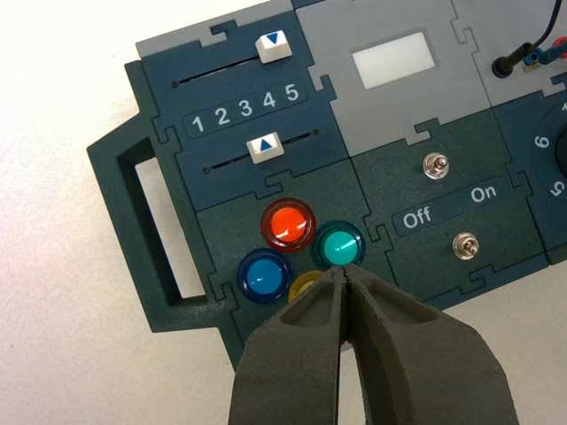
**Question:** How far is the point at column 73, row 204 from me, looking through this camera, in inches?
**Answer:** Close to 12.5 in.

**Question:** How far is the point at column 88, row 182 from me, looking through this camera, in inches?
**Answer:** Close to 12.6 in.

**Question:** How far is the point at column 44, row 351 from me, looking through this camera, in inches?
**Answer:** Close to 12.3 in.

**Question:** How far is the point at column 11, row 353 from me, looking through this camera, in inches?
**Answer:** Close to 12.3 in.

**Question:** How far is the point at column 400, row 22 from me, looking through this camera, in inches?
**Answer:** Close to 9.4 in.

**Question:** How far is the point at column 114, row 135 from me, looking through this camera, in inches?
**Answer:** Close to 9.3 in.

